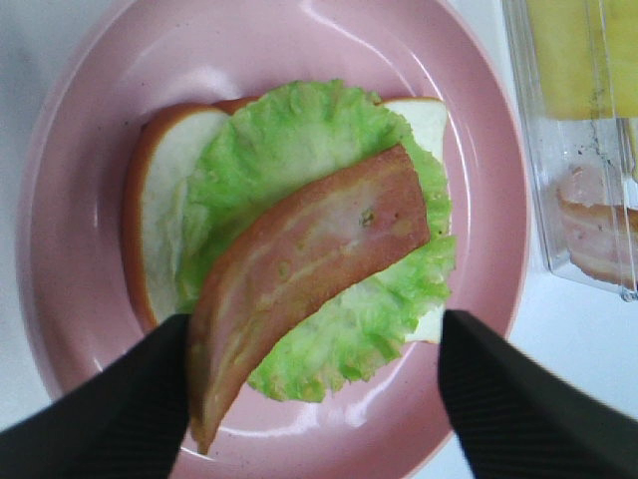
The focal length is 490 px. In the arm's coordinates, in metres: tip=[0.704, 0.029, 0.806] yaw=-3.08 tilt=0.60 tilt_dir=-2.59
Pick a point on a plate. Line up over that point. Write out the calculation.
Plate: at (156, 54)
Where the gripper would land: (293, 333)
Gap right in the image ≈ -0.020 m
Gap up in the image ≈ 0.079 m
Image right, in the arm's axes = (cos(yaw), sin(yaw)) = (cos(-3.08), sin(-3.08)) = (-0.998, -0.062)
Image up, in the arm's axes = (-sin(yaw), cos(yaw)) = (0.062, -0.998)
Move = gap right * image right + gap up * image up = -0.020 * (-0.998, -0.062) + 0.079 * (0.062, -0.998) = (0.025, -0.078) m
Target = tip + move = (0.704, 0.029) + (0.025, -0.078) = (0.729, -0.049) m
Length of the move = sqrt(0.025^2 + (-0.078)^2) = 0.082 m
Lined up already (within 0.02 m)? 0.082 >= 0.02, so no
